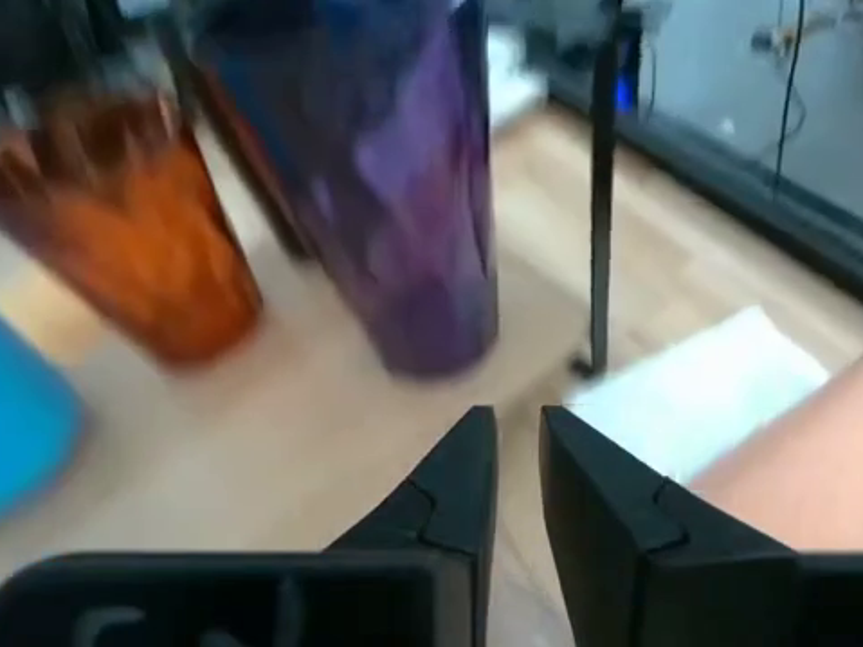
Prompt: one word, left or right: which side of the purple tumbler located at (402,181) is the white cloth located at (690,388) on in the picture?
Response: right

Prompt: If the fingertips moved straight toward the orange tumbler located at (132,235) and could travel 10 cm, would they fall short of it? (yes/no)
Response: Yes

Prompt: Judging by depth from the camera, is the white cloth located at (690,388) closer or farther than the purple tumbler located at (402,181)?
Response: farther

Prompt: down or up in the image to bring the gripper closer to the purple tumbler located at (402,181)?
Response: up

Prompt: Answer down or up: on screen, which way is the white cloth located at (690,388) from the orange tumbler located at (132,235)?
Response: down

